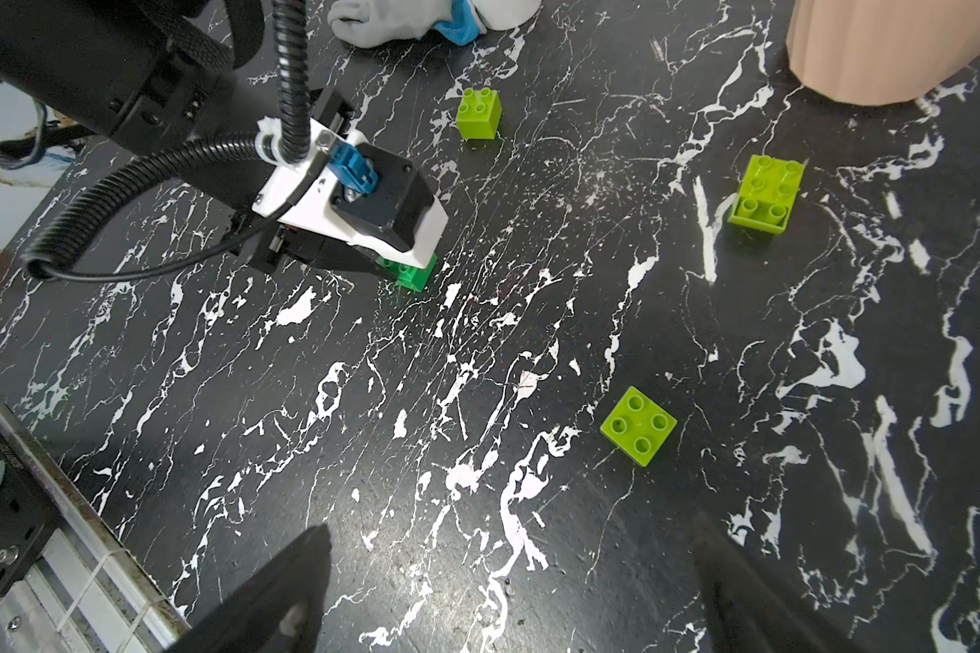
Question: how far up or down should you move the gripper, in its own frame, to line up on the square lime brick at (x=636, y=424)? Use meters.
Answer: Shift 0.054m down.

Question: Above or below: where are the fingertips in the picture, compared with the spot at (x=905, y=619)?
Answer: In the picture, the fingertips are above the spot at (x=905, y=619).

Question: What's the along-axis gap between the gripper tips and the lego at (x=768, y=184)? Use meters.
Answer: I'd say 0.196m.

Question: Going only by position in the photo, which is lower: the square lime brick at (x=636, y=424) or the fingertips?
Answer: The fingertips are lower in the photo.

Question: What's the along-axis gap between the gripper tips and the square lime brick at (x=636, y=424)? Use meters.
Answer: I'd say 0.111m.

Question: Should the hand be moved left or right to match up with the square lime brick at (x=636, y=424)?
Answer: Should be right.

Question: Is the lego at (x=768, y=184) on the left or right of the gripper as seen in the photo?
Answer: Right!

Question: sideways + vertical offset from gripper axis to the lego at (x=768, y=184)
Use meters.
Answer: The gripper should go 0.165m right and 0.061m up.

